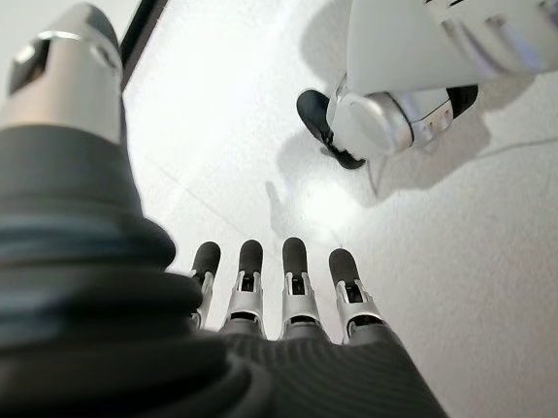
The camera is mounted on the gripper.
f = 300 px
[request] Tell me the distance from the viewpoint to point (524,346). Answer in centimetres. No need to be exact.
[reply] about 62 cm
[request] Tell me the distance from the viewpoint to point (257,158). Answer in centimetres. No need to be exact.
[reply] about 65 cm
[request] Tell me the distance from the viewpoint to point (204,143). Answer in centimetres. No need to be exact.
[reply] about 65 cm
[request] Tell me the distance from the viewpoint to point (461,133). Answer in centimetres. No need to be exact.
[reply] about 58 cm
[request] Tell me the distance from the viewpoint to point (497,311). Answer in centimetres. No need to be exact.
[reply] about 62 cm
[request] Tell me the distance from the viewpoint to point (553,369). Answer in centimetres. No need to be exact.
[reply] about 62 cm
